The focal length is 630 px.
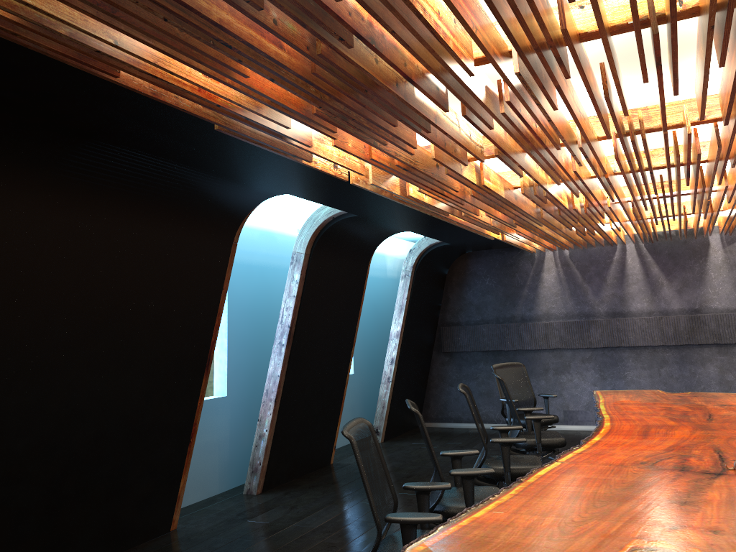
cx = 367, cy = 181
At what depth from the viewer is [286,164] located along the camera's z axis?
4.98 meters

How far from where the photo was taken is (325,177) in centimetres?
541

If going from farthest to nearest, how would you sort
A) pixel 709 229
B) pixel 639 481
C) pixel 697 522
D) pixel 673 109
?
pixel 709 229 > pixel 673 109 > pixel 639 481 > pixel 697 522

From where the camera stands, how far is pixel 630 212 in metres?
7.82

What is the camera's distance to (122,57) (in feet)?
8.87

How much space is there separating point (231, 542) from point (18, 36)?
478 cm

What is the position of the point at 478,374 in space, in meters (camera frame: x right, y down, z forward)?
(1.95, 3.41, 11.12)

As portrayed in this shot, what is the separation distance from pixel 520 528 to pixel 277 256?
6.39 m

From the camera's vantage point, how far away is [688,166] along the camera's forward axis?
5.11 meters

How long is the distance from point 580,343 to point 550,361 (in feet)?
1.92

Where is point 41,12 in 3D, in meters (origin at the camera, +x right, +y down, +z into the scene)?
(-1.19, -0.62, 2.30)

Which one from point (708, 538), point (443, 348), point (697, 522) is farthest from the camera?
point (443, 348)

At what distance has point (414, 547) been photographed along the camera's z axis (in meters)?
2.72

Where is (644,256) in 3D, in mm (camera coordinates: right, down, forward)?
(4518, 1234, 10306)

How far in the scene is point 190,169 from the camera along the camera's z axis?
16.3 feet

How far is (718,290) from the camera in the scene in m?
9.76

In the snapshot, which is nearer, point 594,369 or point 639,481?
point 639,481

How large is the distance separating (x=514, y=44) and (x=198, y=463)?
244 inches

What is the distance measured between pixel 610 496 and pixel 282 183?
11.3ft

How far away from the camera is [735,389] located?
942 cm

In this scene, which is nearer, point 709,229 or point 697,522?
point 697,522

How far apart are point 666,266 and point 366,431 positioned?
26.3ft
